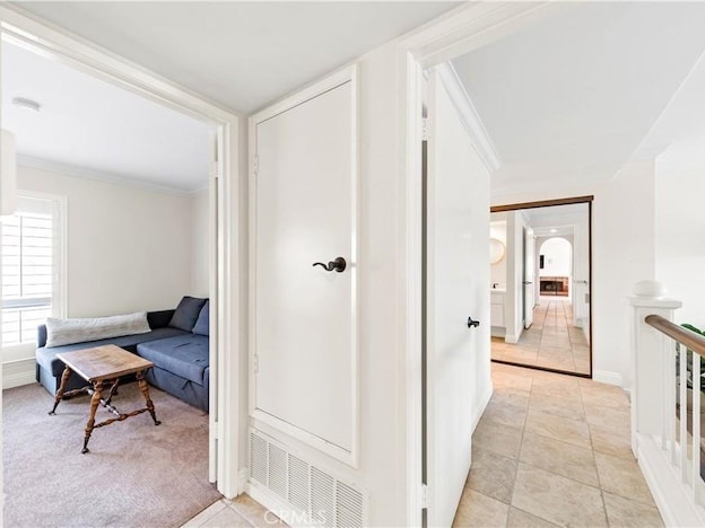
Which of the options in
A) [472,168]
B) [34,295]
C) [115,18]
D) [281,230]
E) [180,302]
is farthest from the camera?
[180,302]

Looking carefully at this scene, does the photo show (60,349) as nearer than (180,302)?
Yes

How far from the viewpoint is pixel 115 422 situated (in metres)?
2.34

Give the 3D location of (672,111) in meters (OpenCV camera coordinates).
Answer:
(1.99, -0.95, 1.86)

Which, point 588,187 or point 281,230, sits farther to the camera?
point 588,187

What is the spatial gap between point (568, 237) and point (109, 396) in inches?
292

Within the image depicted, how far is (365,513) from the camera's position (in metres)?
1.20

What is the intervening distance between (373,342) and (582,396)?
2709mm

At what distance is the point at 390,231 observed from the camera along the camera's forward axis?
3.80 ft

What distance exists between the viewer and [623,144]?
234 centimetres

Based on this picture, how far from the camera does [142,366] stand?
2263 millimetres

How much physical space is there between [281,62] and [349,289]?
0.99 metres

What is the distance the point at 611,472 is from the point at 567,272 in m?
6.63

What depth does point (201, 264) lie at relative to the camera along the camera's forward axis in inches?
171

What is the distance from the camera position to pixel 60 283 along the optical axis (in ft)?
10.8

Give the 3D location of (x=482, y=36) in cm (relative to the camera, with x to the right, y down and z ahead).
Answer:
(44, -77, 101)

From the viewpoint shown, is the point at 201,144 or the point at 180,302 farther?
the point at 180,302

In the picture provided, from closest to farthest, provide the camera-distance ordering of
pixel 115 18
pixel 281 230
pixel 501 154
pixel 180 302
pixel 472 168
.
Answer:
pixel 115 18 → pixel 281 230 → pixel 472 168 → pixel 501 154 → pixel 180 302

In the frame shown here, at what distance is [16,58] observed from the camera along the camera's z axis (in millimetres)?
1559

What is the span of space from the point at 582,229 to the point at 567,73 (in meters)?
4.22

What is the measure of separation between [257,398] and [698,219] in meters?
4.26

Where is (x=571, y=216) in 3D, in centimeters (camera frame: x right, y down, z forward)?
(358, -79, 490)

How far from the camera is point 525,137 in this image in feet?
7.26
